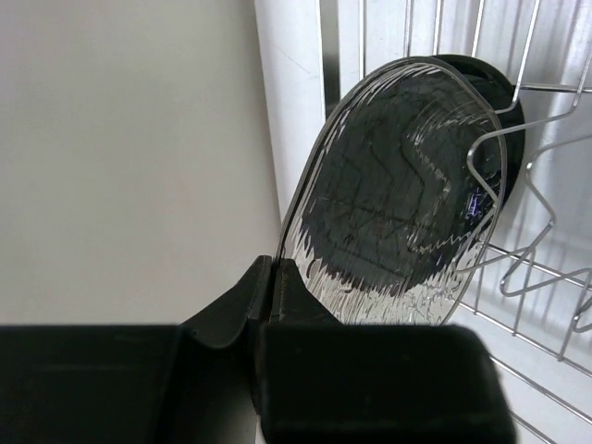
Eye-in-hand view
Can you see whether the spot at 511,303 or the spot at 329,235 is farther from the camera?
spot at 511,303
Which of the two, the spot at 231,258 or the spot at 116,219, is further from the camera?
spot at 231,258
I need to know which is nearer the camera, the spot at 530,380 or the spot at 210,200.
spot at 530,380
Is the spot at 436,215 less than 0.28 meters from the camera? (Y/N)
Y
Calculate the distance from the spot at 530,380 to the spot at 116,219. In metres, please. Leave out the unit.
0.448
